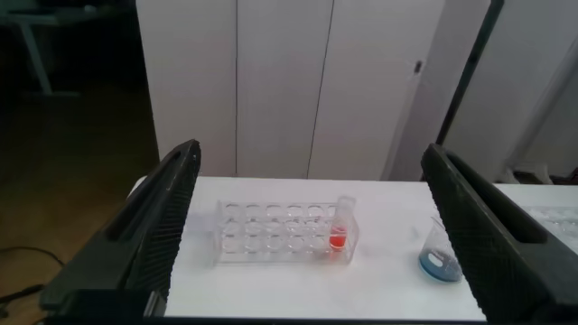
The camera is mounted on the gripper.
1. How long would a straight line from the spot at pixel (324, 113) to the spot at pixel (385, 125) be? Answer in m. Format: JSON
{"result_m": 0.3}
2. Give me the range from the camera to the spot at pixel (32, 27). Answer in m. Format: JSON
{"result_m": 2.6}
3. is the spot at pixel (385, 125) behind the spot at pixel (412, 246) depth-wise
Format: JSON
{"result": true}
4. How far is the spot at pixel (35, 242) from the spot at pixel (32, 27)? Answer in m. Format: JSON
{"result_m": 2.3}
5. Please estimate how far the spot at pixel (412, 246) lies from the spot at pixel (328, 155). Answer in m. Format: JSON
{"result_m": 1.0}
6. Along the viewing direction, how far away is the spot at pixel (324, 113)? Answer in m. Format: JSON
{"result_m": 1.4}
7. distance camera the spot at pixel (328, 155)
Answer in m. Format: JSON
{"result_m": 1.5}
